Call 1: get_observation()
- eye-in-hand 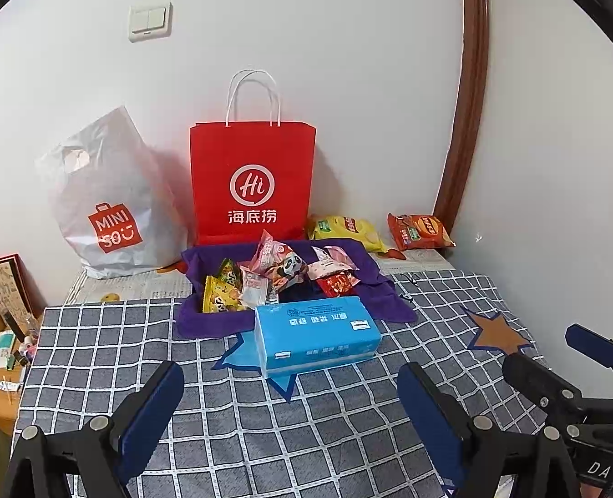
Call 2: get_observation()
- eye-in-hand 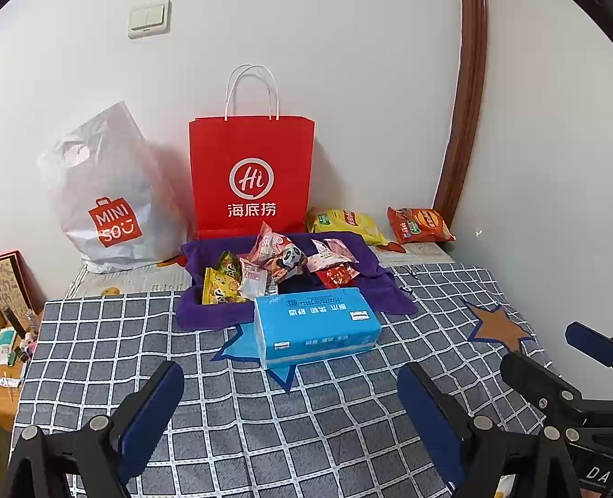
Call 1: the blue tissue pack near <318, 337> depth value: 33.1cm.
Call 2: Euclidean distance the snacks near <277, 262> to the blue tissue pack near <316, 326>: 10.8cm.
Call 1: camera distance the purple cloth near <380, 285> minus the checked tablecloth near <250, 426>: 22.6cm.
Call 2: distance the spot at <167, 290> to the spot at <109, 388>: 21.2cm.
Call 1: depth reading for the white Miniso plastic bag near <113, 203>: 39.8cm.
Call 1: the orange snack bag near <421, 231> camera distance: 71.9cm.
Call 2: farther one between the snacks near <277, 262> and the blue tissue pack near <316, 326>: The snacks.
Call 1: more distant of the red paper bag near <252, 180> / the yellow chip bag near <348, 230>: The yellow chip bag.
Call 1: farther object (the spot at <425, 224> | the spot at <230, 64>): The spot at <425, 224>.
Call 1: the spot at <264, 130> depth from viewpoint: 46.7cm.
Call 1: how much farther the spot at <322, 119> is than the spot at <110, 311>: 22.6cm.
